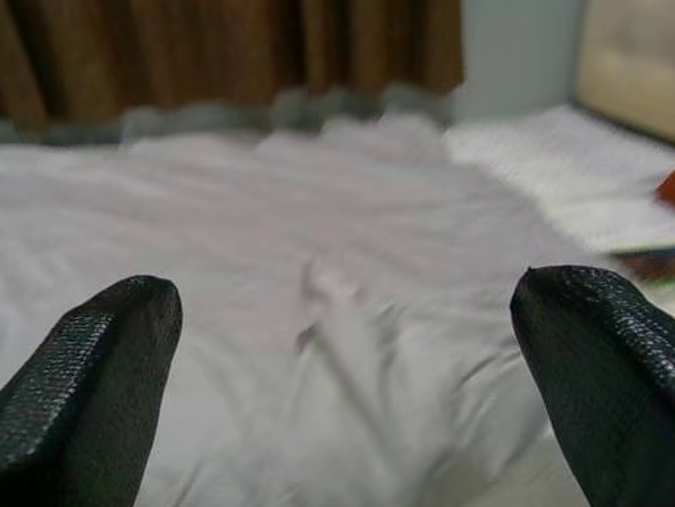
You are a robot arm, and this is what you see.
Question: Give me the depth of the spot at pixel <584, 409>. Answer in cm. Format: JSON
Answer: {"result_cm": 8}

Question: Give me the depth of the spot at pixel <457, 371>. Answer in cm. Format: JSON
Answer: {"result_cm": 52}

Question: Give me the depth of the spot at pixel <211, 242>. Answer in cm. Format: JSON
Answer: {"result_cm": 84}

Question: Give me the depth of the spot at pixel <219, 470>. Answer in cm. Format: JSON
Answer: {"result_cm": 48}

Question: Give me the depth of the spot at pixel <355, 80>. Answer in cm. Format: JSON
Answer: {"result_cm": 120}

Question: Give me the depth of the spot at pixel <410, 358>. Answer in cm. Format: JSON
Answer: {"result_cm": 52}

